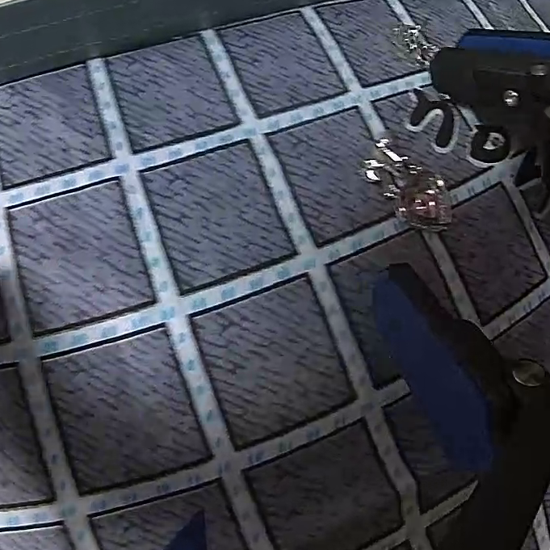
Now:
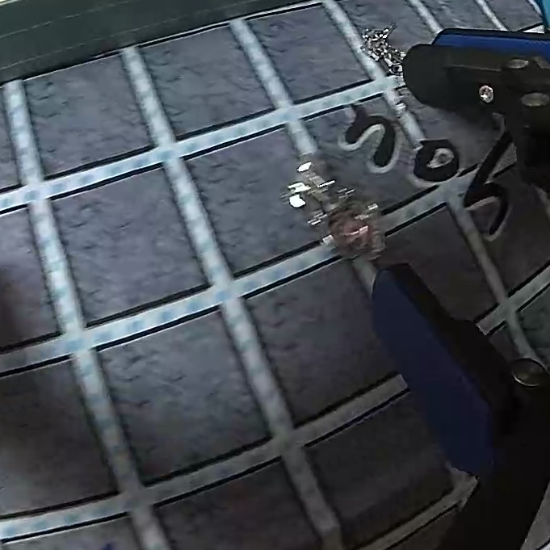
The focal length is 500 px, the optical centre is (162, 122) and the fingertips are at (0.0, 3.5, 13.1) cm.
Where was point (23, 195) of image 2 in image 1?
[113, 168]
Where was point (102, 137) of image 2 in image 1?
[188, 114]
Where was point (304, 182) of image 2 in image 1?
[378, 159]
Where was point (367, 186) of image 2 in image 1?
[431, 164]
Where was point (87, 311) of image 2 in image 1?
[181, 279]
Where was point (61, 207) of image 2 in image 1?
[152, 180]
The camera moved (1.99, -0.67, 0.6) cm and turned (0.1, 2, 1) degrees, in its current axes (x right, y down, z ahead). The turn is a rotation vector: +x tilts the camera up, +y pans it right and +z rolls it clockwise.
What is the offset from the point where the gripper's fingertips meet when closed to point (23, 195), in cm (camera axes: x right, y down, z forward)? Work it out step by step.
In image 1: (113, 168)
Lens distortion: small
With the camera's turn undone = (113, 168) rotated by (-0.1, -2, -1) degrees = (96, 170)
Parallax in x = 96 - 23 = 73 px
Pixels from centre = 96 - 162 = -66 px
Depth = (focal length * move right - pixels from centre * move ahead) / parallax = (500 * 1.99 - (-66) * 0.6) / 73 = (995 - (-39.6)) / 73 = 1034.6 / 73 = 14.2 cm
Right of the camera: about -4.1 cm
Down from the camera: about 2.2 cm
Offset = (right, down, depth) - fingertips = (-4.1, 2.2, 14.2) - (0.0, 3.5, 13.1) = (-4.1, -1.3, 1.1) cm
Between the fingers? maybe
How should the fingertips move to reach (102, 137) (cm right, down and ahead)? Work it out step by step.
In image 1: (188, 114)
Lens distortion: small
With the camera's turn undone = (188, 114) rotated by (-0.1, -2, -1) degrees = (170, 115)
Parallax in x = 170 - 102 = 68 px
Pixels from centre = 170 - 162 = 8 px
Depth = (focal length * move right - pixels from centre * move ahead) / parallax = (500 * 1.99 - 8 * 0.6) / 68 = (995 - 4.8) / 68 = 990.2 / 68 = 14.6 cm
Right of the camera = (x - centre x) * depth / focal length = (102 - 162) * 14.6 / 500 = -1.8 cm
Down from the camera = (y - centre y) * depth / focal length = (137 - 122) * 14.6 / 500 = 0.4 cm
Offset = (right, down, depth) - fingertips = (-1.8, 0.4, 14.6) - (0.0, 3.5, 13.1) = (-1.8, -3.1, 1.5) cm
Between the fingers? no
